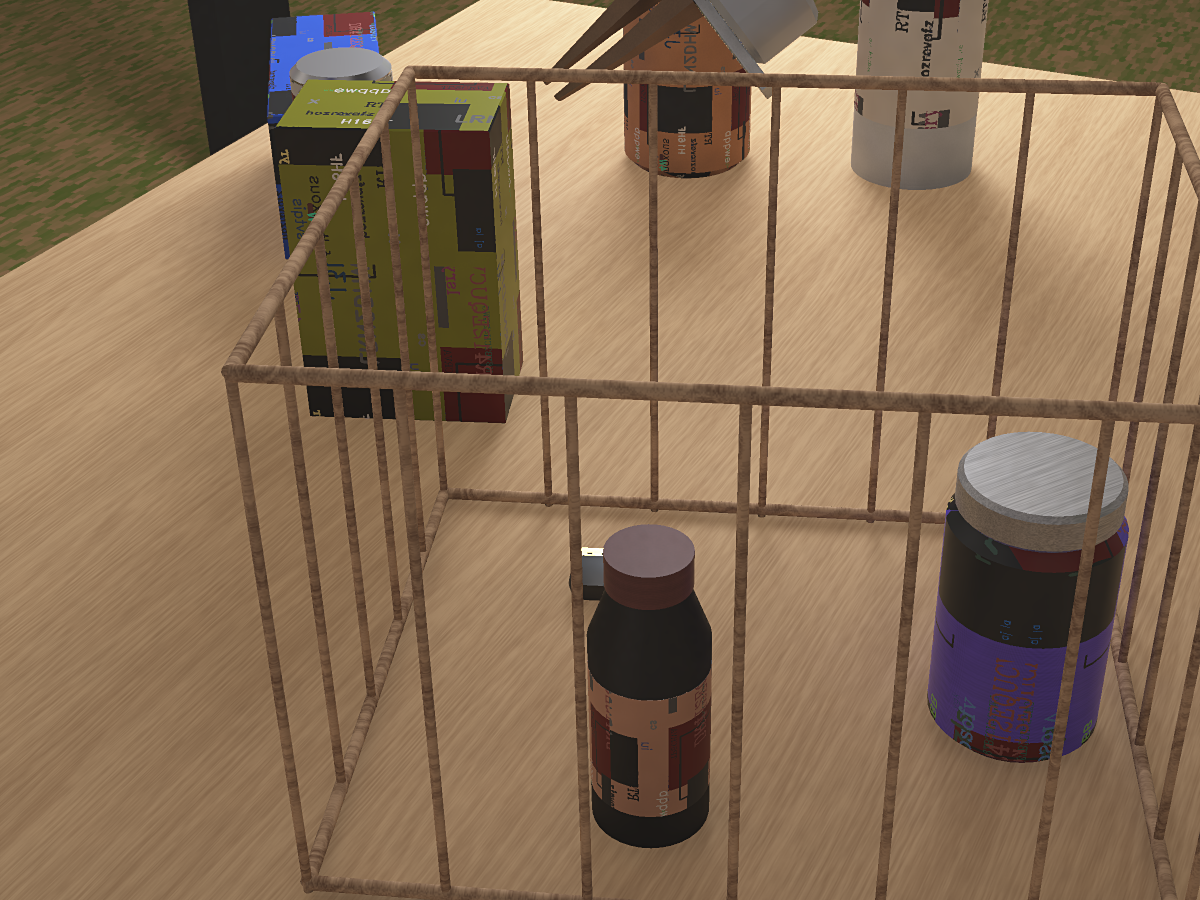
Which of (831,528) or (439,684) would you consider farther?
(831,528)

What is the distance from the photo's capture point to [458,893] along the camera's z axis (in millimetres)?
593

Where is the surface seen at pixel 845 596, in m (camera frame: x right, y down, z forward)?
(0.103, 0.061, 0.737)

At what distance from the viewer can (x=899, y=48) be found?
1043mm

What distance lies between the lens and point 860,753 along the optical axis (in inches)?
25.80

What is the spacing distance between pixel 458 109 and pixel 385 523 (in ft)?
0.705

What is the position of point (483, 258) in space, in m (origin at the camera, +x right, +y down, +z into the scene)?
(-0.054, -0.089, 0.813)

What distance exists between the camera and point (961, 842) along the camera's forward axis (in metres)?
0.616

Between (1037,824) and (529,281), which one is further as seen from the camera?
(529,281)

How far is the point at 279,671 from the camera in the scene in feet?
1.806

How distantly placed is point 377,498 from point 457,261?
0.116 m

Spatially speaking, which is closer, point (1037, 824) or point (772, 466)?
point (1037, 824)

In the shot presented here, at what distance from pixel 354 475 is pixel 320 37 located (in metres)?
0.375

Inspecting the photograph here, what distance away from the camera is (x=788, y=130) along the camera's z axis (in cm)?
117.3

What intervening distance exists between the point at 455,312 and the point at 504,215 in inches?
2.03

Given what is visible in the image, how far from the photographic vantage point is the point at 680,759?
1.960 ft

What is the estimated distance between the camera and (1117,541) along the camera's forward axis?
60.7 cm
